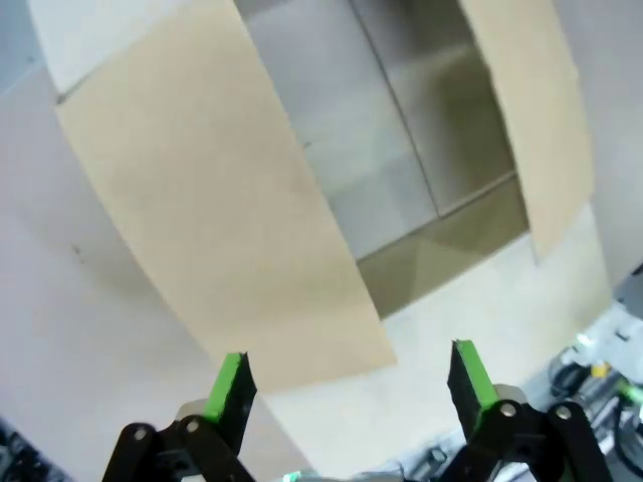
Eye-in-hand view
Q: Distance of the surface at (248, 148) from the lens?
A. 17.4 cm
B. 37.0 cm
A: A.
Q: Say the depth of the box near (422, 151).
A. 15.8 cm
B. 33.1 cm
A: B.
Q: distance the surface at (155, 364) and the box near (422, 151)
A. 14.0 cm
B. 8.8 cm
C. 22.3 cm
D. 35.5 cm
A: D.
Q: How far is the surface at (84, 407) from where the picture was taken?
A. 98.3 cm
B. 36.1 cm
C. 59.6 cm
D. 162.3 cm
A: B.
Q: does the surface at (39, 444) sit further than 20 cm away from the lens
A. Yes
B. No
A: A.
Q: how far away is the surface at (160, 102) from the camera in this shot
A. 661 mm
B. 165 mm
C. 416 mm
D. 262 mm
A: B.
